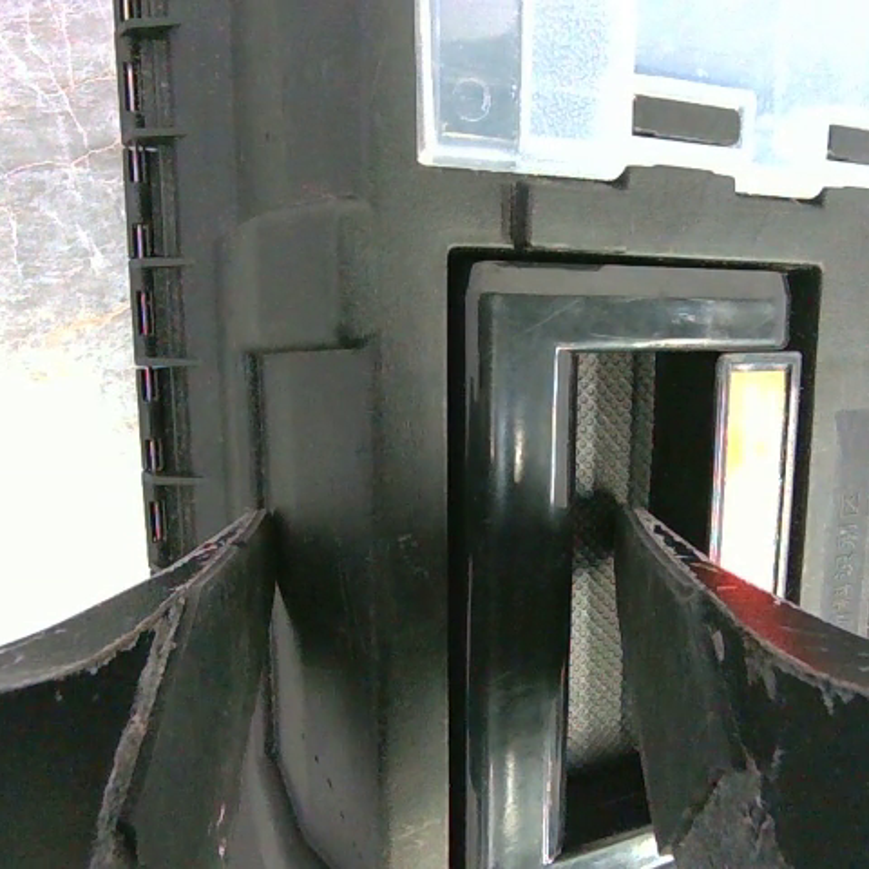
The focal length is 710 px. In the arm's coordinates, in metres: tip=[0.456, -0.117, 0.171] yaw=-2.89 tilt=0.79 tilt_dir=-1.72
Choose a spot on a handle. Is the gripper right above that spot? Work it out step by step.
Handle: pixel (518, 544)
Spot straight below the gripper: (446, 530)
Error right in the picture ≈ 0.000 m
Error up in the picture ≈ 0.006 m
Picture right, in the arm's axes = (cos(yaw), sin(yaw)) = (cos(-2.89), sin(-2.89)) = (-0.969, -0.249)
Picture up, in the arm's axes = (-sin(yaw), cos(yaw)) = (0.249, -0.969)
Move = error right × picture right + error up × picture up = 0.000 × (-0.969, -0.249) + 0.006 × (0.249, -0.969) = (0.001, -0.006) m
Target = tip + move = (0.456, -0.117) + (0.001, -0.006) = (0.457, -0.123) m
Distance to move = √(0.001² + (-0.006)²) = 0.006 m
Lined up (within 0.02 m)? 0.006 < 0.02, so yes
